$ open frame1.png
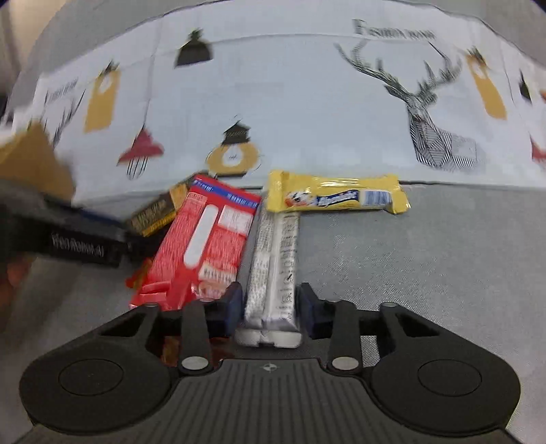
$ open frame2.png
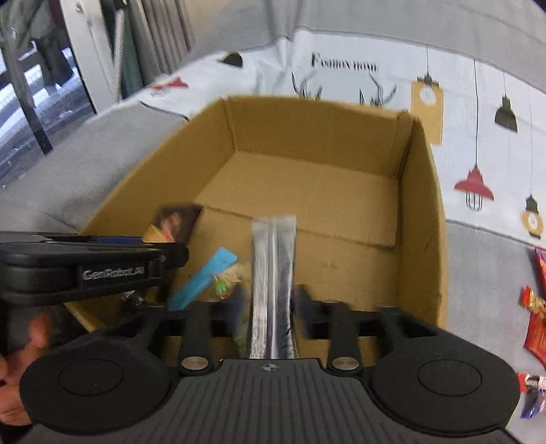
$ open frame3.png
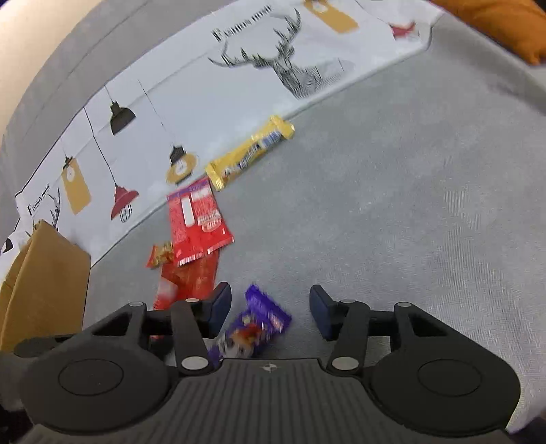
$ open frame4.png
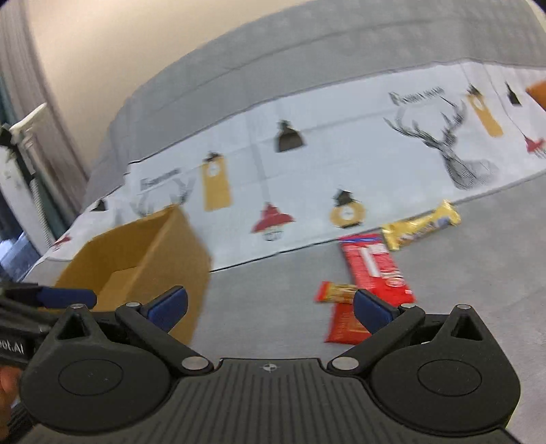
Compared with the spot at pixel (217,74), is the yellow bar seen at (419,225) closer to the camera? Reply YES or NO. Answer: YES
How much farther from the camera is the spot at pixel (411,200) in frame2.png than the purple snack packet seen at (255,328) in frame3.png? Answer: 0.083 m
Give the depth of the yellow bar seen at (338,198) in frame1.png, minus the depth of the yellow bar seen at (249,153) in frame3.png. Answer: -0.101 m
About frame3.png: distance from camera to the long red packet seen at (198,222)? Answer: 0.269 m
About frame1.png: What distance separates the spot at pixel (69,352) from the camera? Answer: 0.049 m
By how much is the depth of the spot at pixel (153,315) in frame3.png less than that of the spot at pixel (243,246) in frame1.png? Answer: 0.102 m
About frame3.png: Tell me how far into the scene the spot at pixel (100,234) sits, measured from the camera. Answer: 0.409 m
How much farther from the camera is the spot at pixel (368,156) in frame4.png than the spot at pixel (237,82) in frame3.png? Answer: 0.059 m
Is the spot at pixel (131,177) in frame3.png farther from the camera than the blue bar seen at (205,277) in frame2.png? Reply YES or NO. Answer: YES
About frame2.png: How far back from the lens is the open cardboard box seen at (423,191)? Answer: 0.206 m
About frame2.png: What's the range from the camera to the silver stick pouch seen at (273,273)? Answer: 0.137 m
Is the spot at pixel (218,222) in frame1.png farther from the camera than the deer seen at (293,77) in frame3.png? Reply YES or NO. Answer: NO
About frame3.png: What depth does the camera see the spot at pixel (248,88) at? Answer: 0.370 m
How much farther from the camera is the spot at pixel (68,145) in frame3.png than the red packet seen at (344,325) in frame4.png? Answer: 0.141 m
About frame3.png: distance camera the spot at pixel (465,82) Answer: 0.214 m
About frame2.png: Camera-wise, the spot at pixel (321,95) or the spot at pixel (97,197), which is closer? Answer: the spot at pixel (97,197)
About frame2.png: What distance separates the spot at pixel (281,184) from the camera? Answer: 0.345 m
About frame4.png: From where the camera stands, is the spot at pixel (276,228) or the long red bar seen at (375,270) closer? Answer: the long red bar seen at (375,270)
